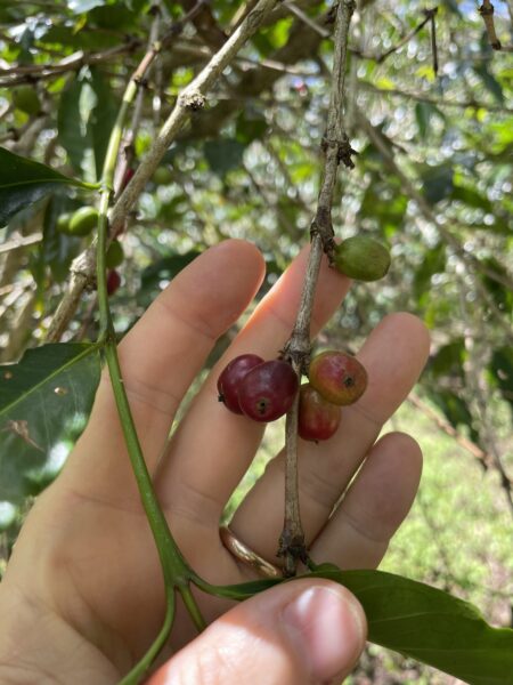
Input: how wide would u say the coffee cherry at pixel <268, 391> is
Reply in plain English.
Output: Best guess: 14 mm.
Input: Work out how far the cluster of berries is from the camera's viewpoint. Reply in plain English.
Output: The depth is 207 mm.
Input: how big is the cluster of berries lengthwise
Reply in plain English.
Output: 31 mm end to end.
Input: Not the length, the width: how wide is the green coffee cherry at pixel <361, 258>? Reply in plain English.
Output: Just about 10 mm.
